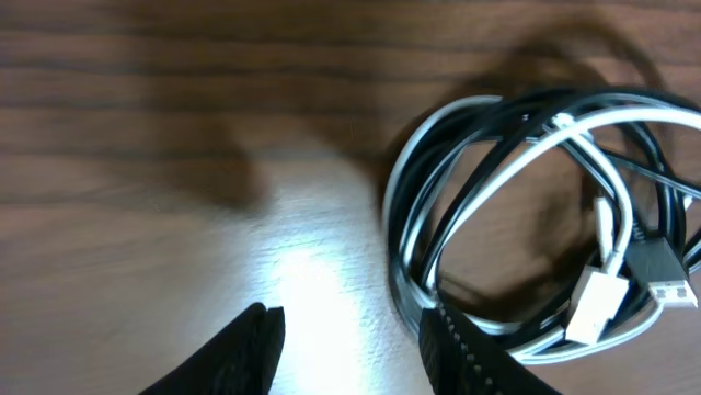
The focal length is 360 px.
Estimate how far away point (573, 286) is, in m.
0.139
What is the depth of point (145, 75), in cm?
10.1
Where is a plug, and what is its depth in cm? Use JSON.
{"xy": [599, 289], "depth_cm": 12.3}
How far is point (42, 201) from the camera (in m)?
0.106
